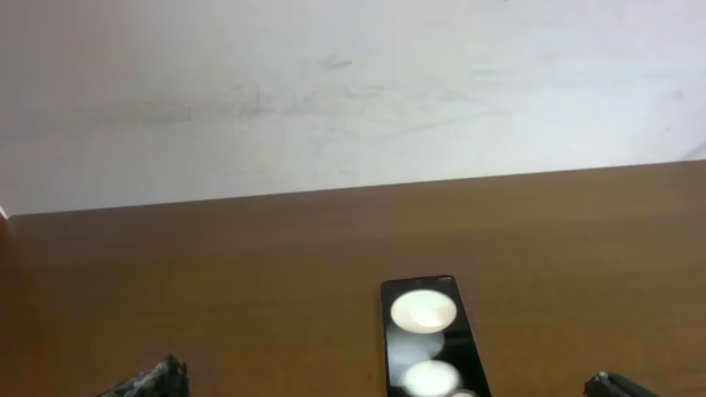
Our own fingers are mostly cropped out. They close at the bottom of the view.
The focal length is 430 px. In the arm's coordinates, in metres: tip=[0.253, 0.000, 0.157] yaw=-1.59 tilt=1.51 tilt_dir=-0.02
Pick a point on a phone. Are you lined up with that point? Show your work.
Phone: pixel (439, 393)
Going straight down, the gripper lands: below the image
Error right in the image ≈ 0.017 m
Error up in the image ≈ 0.138 m
Image right, in the arm's axes = (cos(yaw), sin(yaw)) = (cos(-1.59), sin(-1.59)) = (-0.019, -1.000)
Image up, in the arm's axes = (-sin(yaw), cos(yaw)) = (1.000, -0.019)
Move = error right × image right + error up × image up = 0.017 × (-0.019, -1.000) + 0.138 × (1.000, -0.019) = (0.138, -0.020) m
New position = tip + move = (0.253, 0.000) + (0.138, -0.020) = (0.391, -0.020) m
Distance to move = √(0.138² + (-0.020)²) = 0.139 m
Lined up (within 0.02 m)? 0.139 ≥ 0.02, so no
